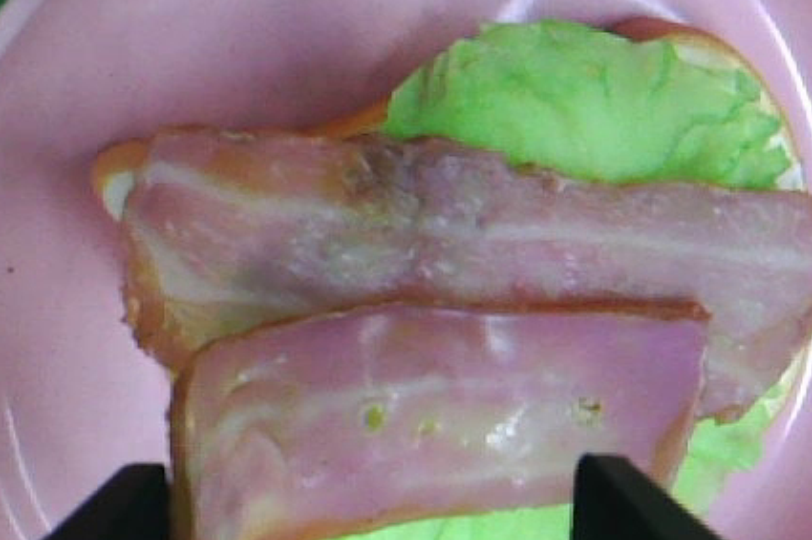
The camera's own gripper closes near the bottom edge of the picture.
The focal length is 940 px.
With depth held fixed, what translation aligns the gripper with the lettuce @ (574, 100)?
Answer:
right 3.6 cm and up 4.3 cm
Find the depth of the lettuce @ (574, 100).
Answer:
about 16.3 cm
